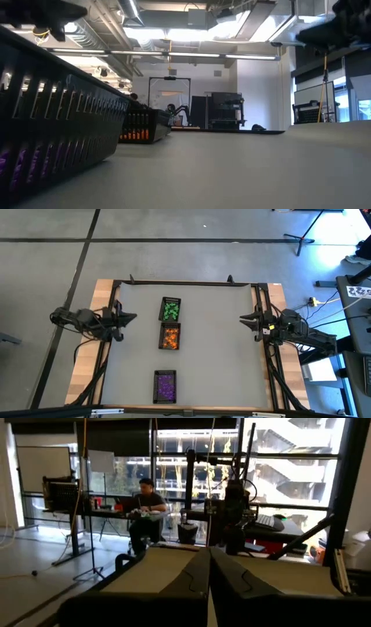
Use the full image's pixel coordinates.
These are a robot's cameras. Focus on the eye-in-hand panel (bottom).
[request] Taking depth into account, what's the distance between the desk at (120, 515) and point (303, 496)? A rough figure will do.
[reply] Approximately 289 centimeters.
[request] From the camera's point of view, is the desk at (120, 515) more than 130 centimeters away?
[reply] Yes.
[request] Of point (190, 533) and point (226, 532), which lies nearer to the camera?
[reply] Point (226, 532).
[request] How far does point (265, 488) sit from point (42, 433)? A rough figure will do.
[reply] Approximately 423 centimeters.
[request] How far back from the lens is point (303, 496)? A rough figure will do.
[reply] Approximately 310 centimeters.
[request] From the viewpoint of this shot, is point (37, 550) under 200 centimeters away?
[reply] No.
